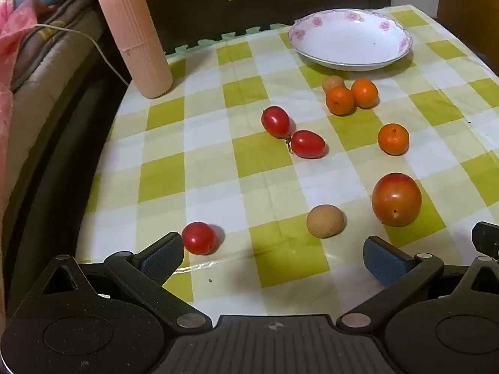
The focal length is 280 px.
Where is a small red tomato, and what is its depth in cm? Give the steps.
Location: (199, 238)
Endpoints: (196, 221), (205, 255)
Span in pixels = √((205 - 196)² + (255 - 221)²) = 35 px
Real span ≈ 3.0 cm
Distance from the camera = focal length · real span / span in pixels = 280 · 3.0 / 35 = 24.0 cm
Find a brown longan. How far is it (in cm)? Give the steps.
Location: (325, 221)
Endpoints: (306, 226), (346, 216)
Span in pixels = √((346 - 306)² + (226 - 216)²) = 41 px
Real span ≈ 3.4 cm
Distance from the camera = focal length · real span / span in pixels = 280 · 3.4 / 41 = 23.2 cm
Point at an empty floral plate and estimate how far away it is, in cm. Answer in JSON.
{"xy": [351, 37], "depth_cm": 40.5}
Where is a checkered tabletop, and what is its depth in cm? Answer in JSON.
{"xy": [238, 160], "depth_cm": 29.3}
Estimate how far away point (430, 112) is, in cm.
30.0
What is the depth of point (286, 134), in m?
0.30
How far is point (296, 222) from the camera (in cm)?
24.1
